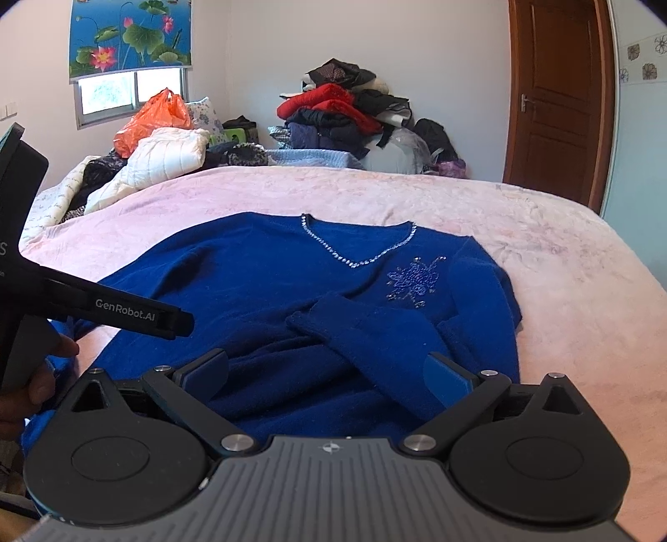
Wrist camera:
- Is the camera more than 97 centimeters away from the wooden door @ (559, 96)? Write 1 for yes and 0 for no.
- 1
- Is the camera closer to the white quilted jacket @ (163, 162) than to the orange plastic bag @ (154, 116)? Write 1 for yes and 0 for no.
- 1
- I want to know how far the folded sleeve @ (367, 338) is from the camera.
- 22.4 centimeters
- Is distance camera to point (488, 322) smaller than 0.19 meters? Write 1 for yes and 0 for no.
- 0
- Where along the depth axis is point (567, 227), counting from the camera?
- 48.3 centimeters
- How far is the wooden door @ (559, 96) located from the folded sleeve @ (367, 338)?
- 249.2 centimeters
